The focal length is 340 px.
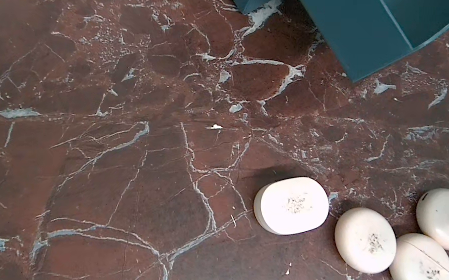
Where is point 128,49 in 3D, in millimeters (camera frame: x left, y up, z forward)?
(95, 83, 311)

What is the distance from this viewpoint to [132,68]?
308 mm

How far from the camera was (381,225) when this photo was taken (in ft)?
1.045

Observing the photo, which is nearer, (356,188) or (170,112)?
(170,112)

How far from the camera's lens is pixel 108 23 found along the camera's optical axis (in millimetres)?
311

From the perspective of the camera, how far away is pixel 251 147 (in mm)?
325

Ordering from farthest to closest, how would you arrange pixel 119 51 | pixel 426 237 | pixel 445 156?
pixel 445 156 → pixel 426 237 → pixel 119 51

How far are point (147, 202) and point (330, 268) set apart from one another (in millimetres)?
166

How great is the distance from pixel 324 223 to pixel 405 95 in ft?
0.517

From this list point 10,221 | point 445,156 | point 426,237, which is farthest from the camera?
point 445,156

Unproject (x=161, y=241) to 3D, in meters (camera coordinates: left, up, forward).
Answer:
(0.055, -0.080, 0.286)

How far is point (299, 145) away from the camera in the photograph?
1.111ft

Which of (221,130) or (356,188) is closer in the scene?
(221,130)

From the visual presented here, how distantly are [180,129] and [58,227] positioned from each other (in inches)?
5.20

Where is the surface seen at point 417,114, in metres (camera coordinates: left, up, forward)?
(-0.189, 0.027, 0.381)

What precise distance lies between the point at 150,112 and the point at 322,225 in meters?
0.181

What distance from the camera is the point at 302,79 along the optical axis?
35.4 centimetres

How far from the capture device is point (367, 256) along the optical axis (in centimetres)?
31.0

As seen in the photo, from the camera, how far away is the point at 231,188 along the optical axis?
312 millimetres

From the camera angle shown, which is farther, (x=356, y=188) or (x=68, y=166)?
(x=356, y=188)

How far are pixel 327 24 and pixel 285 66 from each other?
0.088m

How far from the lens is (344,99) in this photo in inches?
14.25

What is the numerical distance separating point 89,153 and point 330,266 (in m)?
0.229
